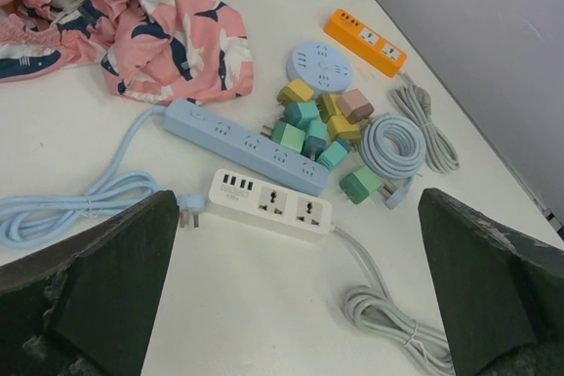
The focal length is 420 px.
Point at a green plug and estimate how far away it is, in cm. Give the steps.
Pixel: (288, 136)
Endpoints: (274, 129), (302, 143)
Span in pixels = √((302 - 274)² + (143 - 129)²) = 31 px
Real span ≈ 4.4 cm
Depth = focal length × real span / span in pixels = 420 × 4.4 / 31 = 59.6 cm
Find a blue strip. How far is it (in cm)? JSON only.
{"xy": [248, 146], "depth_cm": 54.9}
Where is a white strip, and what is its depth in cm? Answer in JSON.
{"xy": [270, 203], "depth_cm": 52.3}
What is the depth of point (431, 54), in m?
0.926
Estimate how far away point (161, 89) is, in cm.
56.1
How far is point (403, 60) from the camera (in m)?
0.777
